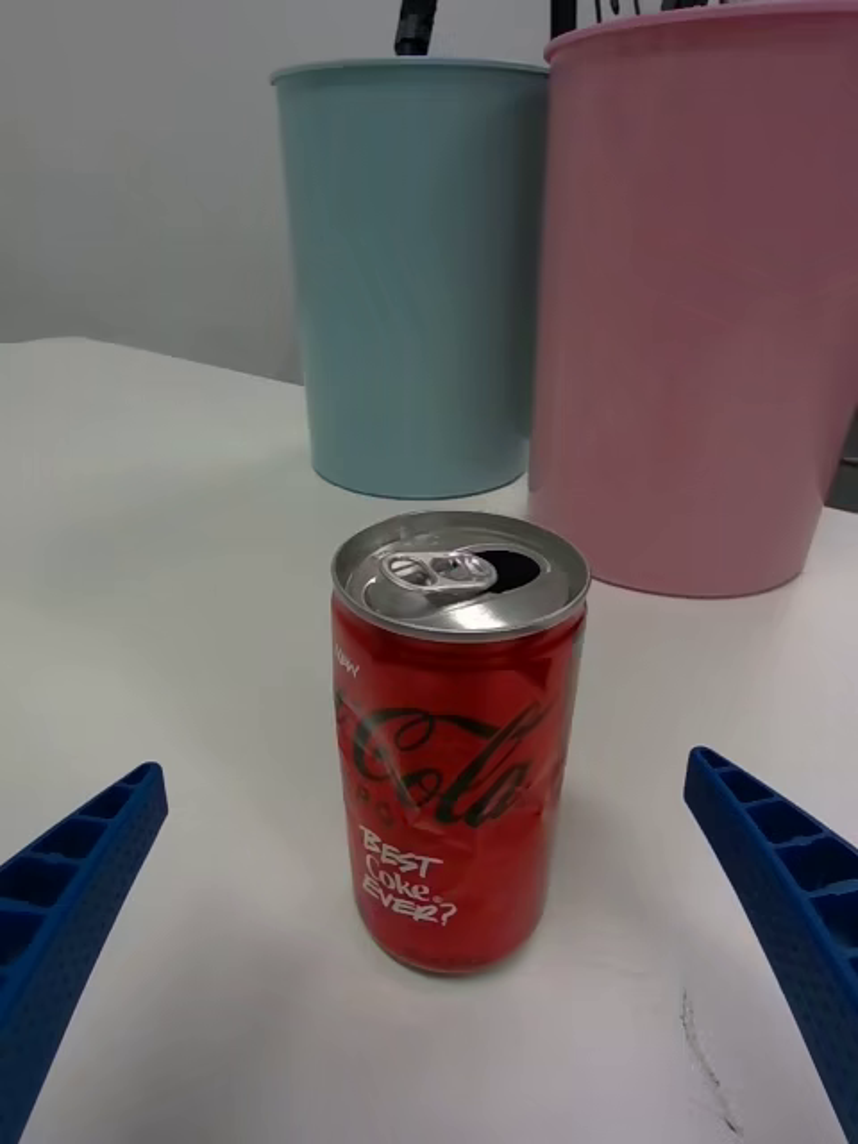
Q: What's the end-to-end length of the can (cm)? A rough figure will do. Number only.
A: 11
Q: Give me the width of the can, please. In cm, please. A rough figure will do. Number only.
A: 5
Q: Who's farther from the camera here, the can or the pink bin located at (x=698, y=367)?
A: pink bin
